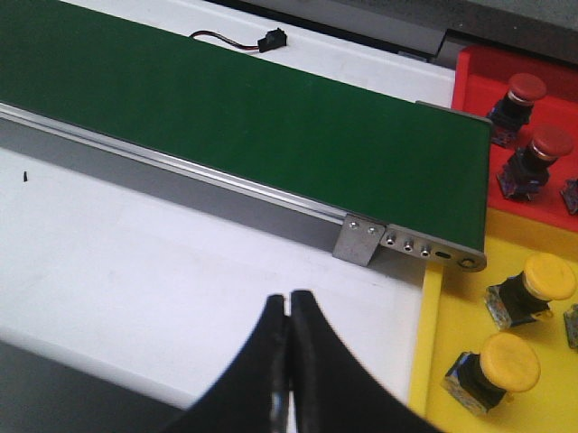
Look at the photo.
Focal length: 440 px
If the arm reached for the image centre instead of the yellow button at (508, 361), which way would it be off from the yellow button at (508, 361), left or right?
Left
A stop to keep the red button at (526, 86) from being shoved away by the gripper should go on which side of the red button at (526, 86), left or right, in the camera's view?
Right
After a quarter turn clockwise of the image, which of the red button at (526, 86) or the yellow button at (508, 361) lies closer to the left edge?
The yellow button
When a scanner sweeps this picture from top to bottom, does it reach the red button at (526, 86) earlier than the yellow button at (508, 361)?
Yes
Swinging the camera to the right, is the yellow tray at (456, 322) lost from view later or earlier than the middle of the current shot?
Later
